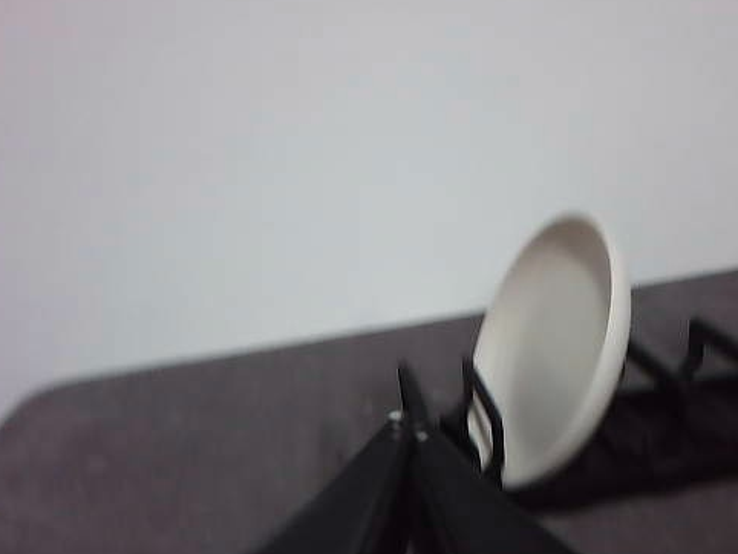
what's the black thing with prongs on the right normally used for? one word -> drying
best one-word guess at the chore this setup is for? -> dishes
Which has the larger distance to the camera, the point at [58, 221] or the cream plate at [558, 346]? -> point at [58, 221]
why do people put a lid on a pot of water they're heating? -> so it boils faster
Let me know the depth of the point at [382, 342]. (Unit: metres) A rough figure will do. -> 0.78
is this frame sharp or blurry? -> a bit blurry
